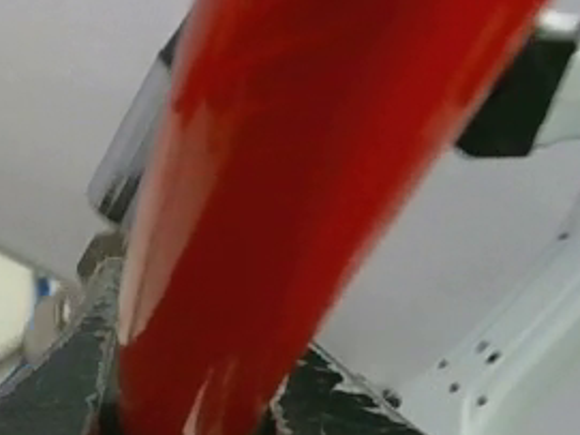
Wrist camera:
What is the true 3D distance from the point at x=157, y=3 to the point at x=578, y=48?
Roughly 51.7 centimeters in a straight line.
does the point at x=448, y=174 exceed 70 centimeters in distance from the camera
Answer yes or no.
Yes.
is the point at x=157, y=3 more distant from the lens than the point at x=566, y=133
Answer yes or no.
Yes.
Give me the range from the camera to the point at x=578, y=48.
Its depth is about 41.4 centimeters.
